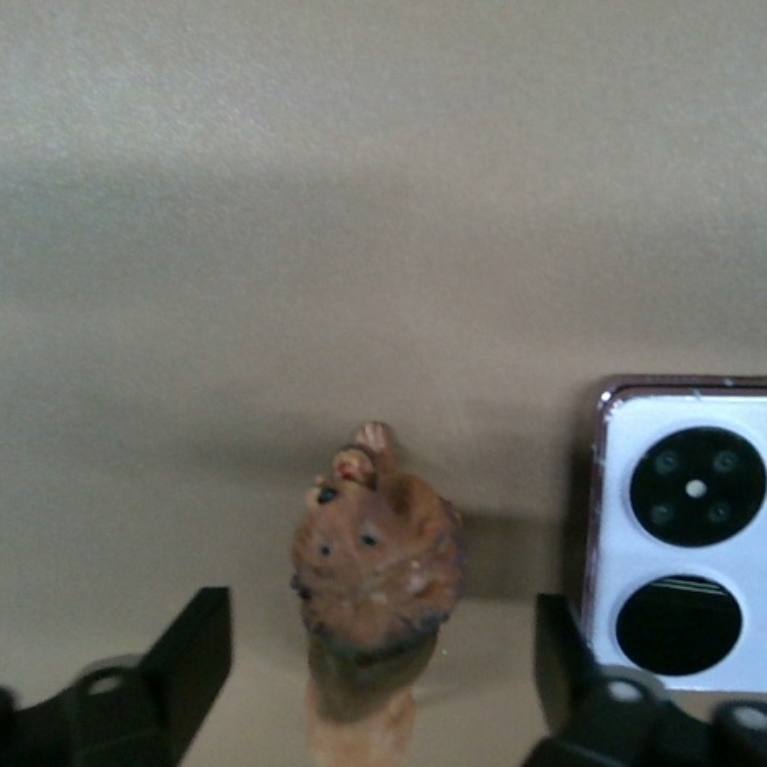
Operator: If the phone seen at (746, 556) is tapped gently on its left side as the camera sees it, so it shifts a bit, are the lion statue seen at (372, 576) and the phone seen at (746, 556) closer together or further apart afterwards?
Robot: further apart
Operator: In a horizontally flipped copy of this photo, which side would the lion statue seen at (372, 576) be on compared with the phone seen at (746, 556), right or left?
Robot: right
